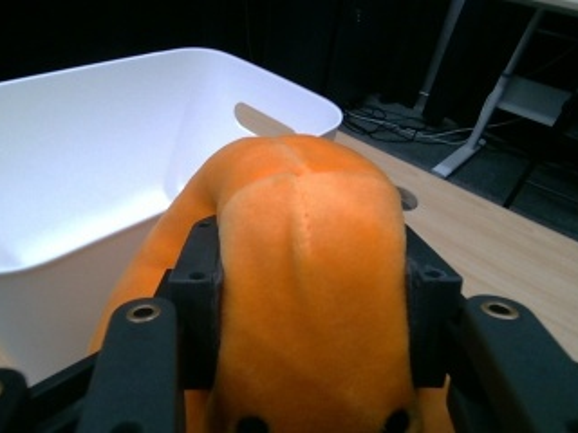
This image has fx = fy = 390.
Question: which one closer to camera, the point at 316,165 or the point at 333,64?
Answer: It looks like the point at 316,165 is nearer.

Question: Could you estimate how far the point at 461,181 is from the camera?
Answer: 65.2 in.

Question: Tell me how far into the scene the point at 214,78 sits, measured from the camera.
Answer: The camera is 14.2 in from the point at 214,78.

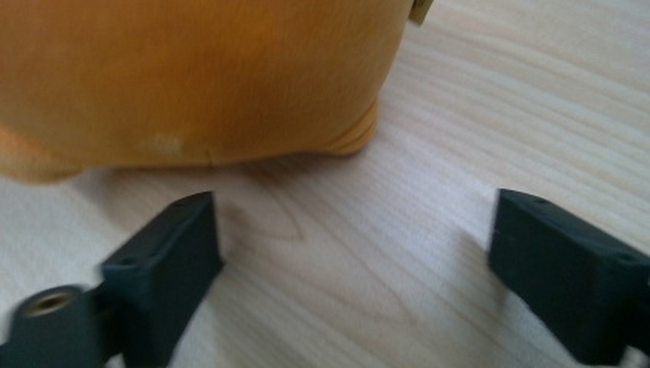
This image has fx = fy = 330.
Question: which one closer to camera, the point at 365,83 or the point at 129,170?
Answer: It looks like the point at 365,83 is nearer.

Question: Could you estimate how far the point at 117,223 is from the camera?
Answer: 4.2 in.

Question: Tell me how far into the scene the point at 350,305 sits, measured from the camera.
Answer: The camera is 3.7 in from the point at 350,305.

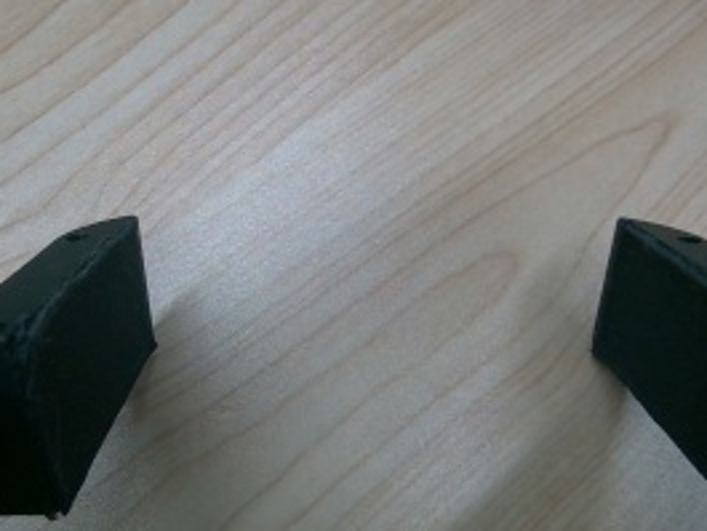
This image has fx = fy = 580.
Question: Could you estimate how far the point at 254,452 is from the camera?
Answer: 3.9 in.

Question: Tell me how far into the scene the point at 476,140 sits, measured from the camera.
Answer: The camera is 5.1 in from the point at 476,140.

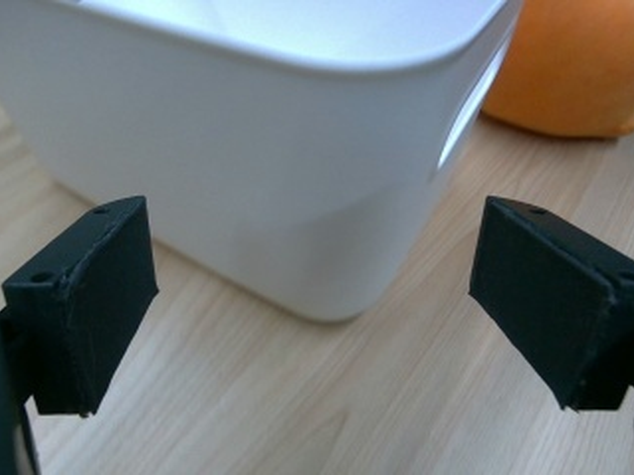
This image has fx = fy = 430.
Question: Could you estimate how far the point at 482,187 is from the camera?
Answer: 11.8 in.

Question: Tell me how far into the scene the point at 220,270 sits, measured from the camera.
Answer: The camera is 9.2 in from the point at 220,270.

